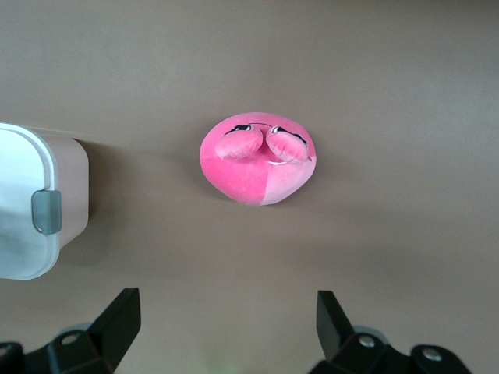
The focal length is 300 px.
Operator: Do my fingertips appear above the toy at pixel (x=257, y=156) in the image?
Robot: No.
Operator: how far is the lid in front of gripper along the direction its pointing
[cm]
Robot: 26.9 centimeters.
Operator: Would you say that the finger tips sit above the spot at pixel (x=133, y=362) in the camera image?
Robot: Yes.
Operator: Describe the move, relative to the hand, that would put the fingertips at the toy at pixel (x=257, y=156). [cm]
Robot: 2.2 centimeters to the right, 7.4 centimeters up and 25.7 centimeters forward.
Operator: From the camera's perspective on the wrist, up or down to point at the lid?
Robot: Up.
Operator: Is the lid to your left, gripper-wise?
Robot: Yes.
